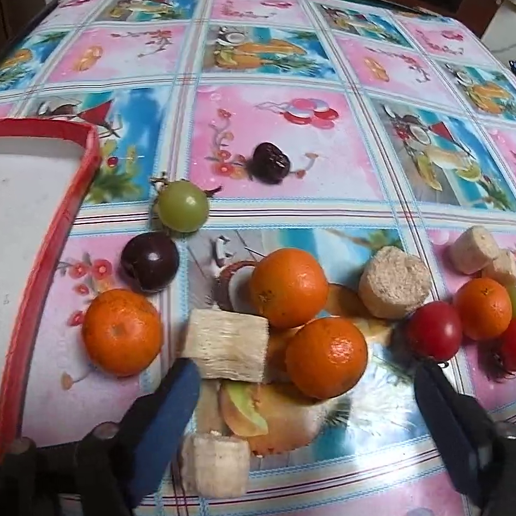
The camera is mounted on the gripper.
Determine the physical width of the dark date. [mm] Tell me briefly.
Roughly 25 millimetres.
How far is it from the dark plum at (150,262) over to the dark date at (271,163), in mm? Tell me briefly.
It's about 92 millimetres.
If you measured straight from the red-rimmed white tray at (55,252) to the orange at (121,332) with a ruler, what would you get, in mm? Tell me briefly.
I'd say 66 millimetres.
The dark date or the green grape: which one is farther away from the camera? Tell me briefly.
The farther one is the dark date.
